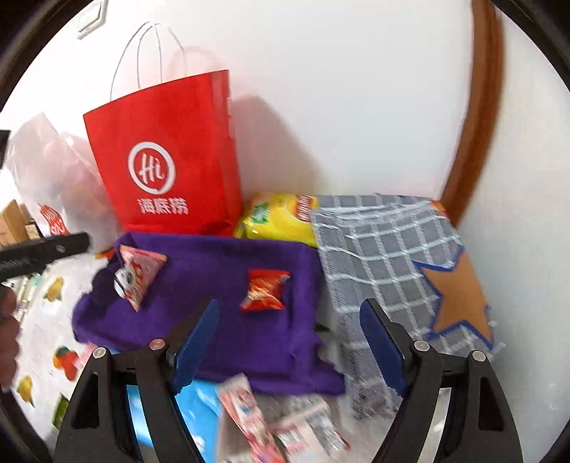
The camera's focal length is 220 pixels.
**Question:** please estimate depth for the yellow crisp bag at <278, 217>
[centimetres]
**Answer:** 35.1

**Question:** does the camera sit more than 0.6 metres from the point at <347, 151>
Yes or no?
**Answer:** no

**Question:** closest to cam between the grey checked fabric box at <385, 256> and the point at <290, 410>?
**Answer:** point at <290, 410>

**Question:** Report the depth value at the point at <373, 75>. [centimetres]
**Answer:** 27.4

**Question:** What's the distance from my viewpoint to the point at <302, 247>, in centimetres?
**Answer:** 31.8

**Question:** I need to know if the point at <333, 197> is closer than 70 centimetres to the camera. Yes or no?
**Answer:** yes

